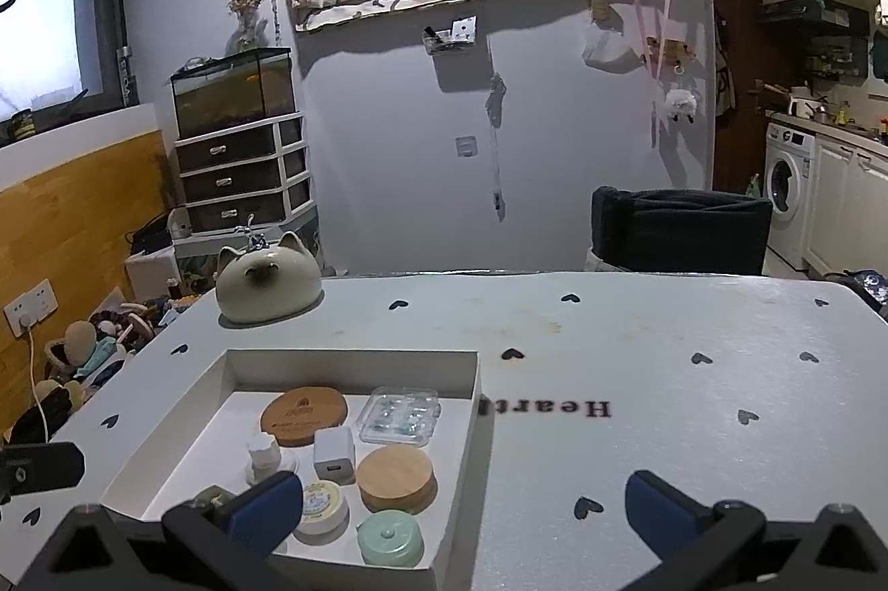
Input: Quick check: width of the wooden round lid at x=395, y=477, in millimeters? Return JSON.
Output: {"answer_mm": 68}
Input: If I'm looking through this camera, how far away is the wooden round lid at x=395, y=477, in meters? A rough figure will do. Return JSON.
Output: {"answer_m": 0.41}
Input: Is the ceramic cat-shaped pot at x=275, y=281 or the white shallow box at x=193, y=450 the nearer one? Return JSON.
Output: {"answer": "white shallow box"}
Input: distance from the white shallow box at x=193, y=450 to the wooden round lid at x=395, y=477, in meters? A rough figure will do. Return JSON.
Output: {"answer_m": 0.25}
